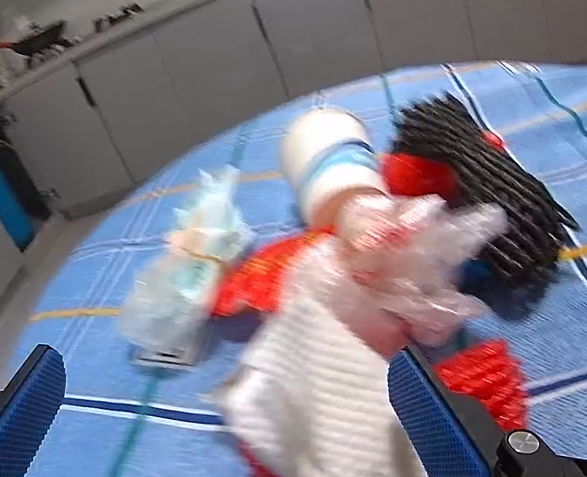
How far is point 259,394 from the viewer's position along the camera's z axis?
125mm

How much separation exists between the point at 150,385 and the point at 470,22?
1.94m

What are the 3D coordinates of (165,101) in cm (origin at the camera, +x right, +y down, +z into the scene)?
(-54.0, -59.5, 180.1)

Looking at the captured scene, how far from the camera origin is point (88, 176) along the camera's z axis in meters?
1.98

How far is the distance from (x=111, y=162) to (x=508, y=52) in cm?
191.4

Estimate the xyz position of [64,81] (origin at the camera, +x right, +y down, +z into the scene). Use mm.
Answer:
(-996, -708, 1702)

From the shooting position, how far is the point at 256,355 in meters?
0.13

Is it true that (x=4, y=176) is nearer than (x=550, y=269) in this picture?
No

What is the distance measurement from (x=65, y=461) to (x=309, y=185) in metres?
0.21

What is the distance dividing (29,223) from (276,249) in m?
2.09

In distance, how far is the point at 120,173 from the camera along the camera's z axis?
1988mm

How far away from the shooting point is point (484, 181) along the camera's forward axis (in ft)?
0.68

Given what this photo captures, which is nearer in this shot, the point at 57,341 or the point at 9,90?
the point at 57,341

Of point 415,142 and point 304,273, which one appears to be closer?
point 304,273

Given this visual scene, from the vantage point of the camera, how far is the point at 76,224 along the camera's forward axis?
206.1cm

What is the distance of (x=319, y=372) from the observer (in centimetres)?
13.8

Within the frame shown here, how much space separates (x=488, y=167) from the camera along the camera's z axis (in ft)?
0.68

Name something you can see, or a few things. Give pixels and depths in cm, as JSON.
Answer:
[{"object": "white paper towel", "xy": [333, 407], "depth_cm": 13.4}]
